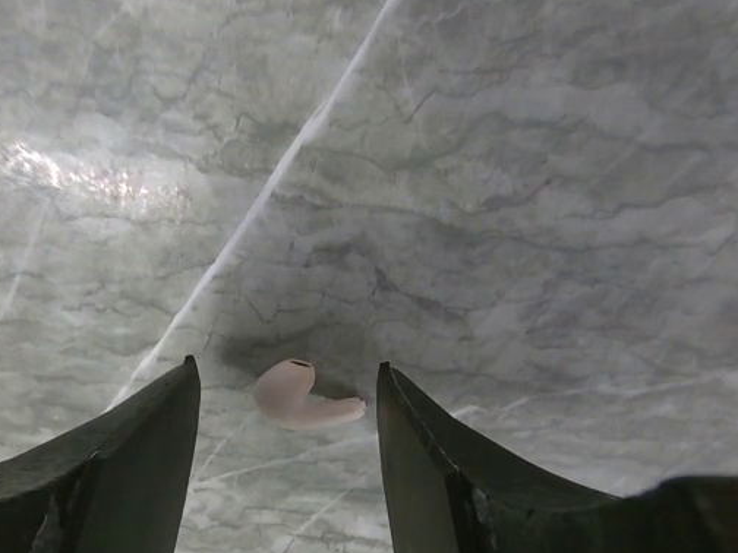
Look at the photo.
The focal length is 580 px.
Estimate how far the small cream hook-shaped earbud at <283, 389> sits to the left or right of the gripper tips. Answer in centimetres.
left 0.1 centimetres
